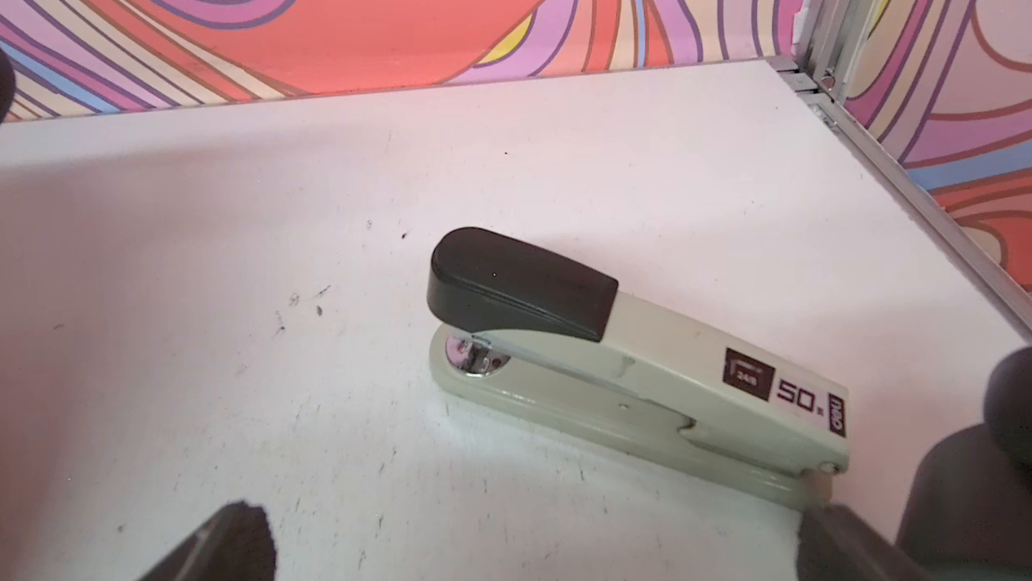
the stapler at (636,381) - width: 54 mm
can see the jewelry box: no
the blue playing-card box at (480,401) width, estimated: can't see any blue playing-card box
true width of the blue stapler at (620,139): not found
